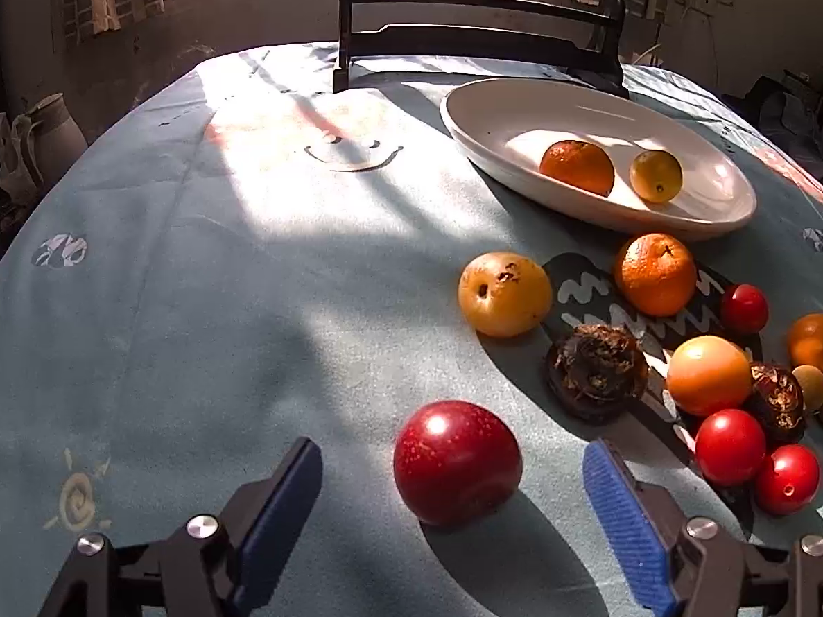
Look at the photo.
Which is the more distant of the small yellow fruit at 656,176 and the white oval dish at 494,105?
That would be the white oval dish.

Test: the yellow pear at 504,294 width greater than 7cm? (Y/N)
N.

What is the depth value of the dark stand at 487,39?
44.2cm from the camera.

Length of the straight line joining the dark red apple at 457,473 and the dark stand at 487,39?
roughly 52.0cm

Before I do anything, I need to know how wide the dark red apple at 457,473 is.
I'd estimate 3.7cm.

